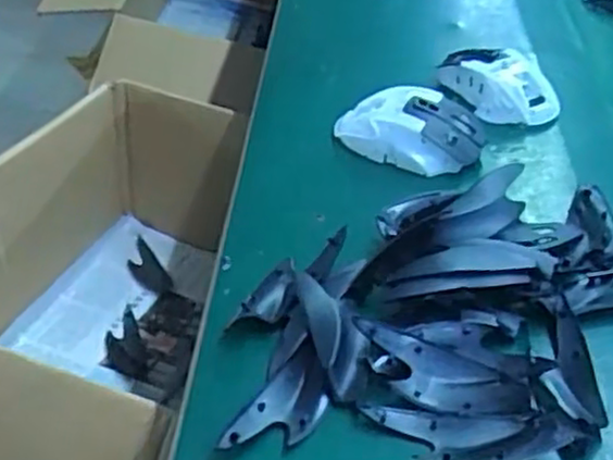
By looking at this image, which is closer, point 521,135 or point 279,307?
point 279,307

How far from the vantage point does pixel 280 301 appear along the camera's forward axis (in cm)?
48.0

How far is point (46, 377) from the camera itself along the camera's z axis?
1.814 feet

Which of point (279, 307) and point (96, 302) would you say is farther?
point (96, 302)

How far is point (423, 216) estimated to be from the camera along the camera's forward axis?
482 mm

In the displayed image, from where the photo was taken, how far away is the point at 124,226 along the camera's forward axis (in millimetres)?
944

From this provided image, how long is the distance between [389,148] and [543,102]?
14.8cm

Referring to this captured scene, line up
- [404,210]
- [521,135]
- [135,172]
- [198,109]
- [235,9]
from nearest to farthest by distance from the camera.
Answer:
1. [404,210]
2. [521,135]
3. [198,109]
4. [135,172]
5. [235,9]

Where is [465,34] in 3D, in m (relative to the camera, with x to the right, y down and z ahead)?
(0.159, -0.195, 0.779)

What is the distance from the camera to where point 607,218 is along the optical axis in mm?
519

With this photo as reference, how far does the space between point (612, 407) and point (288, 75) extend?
42.7 centimetres

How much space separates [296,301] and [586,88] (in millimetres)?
360

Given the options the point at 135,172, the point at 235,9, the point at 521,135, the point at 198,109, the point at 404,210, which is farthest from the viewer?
the point at 235,9

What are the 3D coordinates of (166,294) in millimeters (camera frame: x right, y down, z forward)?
(-153, 70, 883)

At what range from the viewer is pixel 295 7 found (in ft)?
2.684

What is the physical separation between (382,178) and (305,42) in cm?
23.9

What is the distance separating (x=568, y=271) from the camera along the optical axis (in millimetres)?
485

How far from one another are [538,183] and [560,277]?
11.0 cm

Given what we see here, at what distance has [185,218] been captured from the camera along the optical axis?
3.142 ft

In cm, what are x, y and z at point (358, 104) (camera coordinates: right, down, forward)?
(4.1, -10.0, 62.7)

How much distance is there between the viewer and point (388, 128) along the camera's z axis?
0.589 metres

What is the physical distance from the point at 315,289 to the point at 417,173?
16.4 cm

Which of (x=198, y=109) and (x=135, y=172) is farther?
(x=135, y=172)
